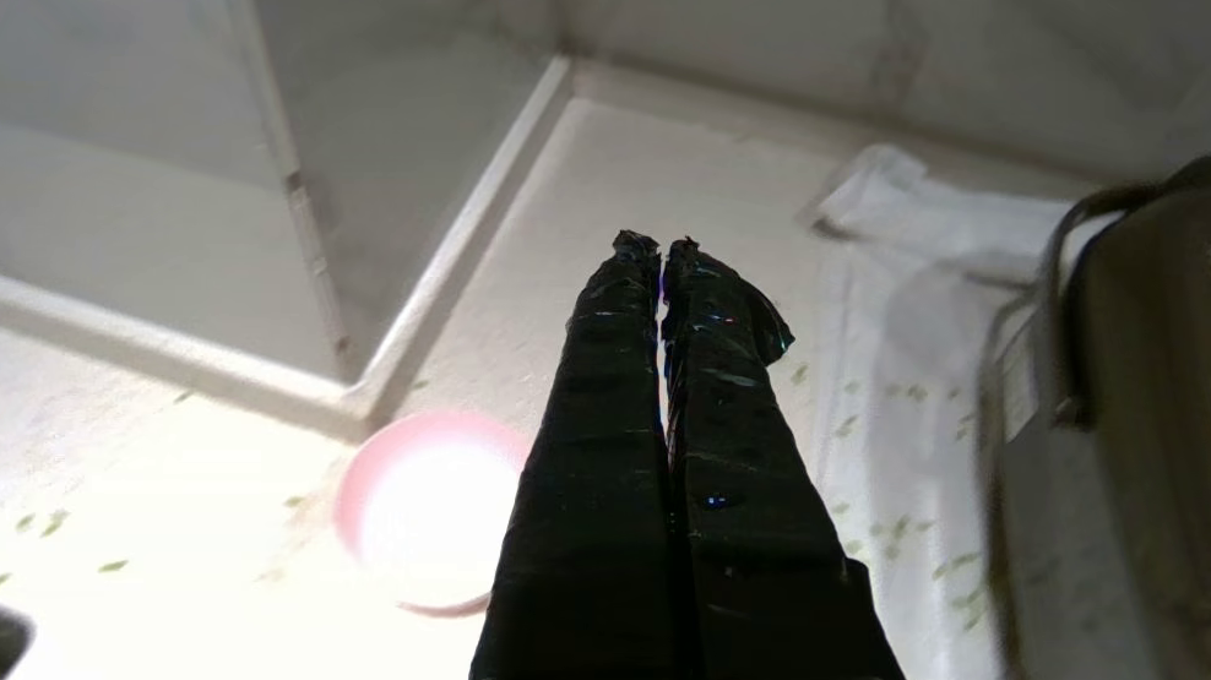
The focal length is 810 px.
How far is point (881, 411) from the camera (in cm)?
55.7
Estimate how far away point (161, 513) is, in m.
0.478
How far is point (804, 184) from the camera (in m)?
0.698
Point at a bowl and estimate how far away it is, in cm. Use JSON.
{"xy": [408, 509], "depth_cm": 48.7}
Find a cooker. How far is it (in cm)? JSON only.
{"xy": [1201, 436], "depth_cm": 32.6}
